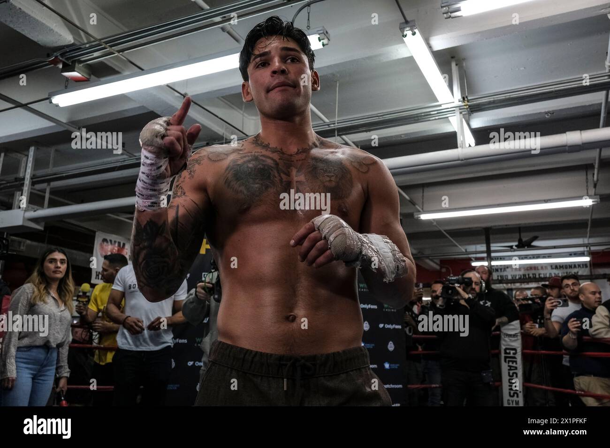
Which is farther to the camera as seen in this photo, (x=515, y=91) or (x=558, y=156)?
(x=558, y=156)

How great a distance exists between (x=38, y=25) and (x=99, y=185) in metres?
6.40

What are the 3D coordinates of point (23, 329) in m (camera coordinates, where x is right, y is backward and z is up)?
(-2.02, -3.53, -0.75)

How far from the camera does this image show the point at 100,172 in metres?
8.52

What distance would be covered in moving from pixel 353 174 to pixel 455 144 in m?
7.29

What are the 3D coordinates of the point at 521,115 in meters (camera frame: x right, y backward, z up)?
(3.02, -6.89, 1.51)

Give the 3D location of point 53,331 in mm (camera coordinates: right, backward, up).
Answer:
(-1866, -3654, -800)

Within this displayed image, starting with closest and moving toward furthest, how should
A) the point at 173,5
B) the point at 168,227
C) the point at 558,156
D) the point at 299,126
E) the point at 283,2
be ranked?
the point at 168,227, the point at 299,126, the point at 283,2, the point at 173,5, the point at 558,156

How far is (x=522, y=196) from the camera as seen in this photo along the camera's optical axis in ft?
31.1

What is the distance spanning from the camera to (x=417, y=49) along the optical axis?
453 cm

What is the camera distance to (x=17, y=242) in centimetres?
1058

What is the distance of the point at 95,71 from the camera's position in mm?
6117

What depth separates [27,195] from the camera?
26.1ft

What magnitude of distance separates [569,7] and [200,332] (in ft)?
15.0

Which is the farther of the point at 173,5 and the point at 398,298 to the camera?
the point at 173,5

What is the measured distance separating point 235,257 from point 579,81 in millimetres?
5501

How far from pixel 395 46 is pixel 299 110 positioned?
3763 millimetres

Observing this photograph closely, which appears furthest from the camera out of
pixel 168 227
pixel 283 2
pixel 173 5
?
pixel 173 5

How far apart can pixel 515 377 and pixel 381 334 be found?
5.39 feet

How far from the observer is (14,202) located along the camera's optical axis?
9.13 m

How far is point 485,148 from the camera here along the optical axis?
5.64 meters

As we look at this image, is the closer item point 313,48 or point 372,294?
point 372,294

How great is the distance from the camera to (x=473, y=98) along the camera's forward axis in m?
5.90
